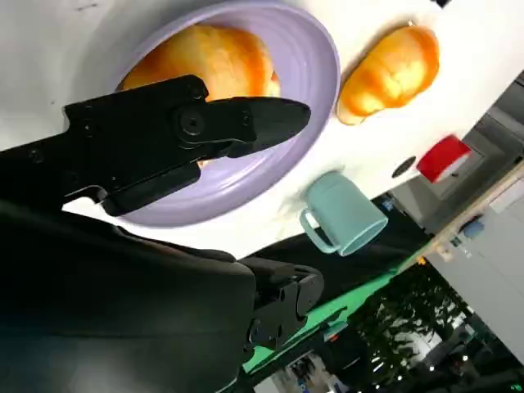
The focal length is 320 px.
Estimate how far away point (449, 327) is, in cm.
360.8
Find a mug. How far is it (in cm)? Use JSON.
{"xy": [350, 220], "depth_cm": 40.8}
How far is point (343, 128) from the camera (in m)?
0.368
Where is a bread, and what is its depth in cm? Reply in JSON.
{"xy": [399, 69], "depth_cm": 27.1}
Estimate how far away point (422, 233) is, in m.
1.007
